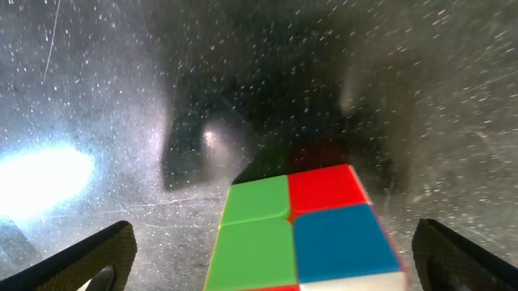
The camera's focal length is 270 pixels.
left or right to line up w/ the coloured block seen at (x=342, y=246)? right
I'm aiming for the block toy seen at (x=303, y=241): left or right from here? right
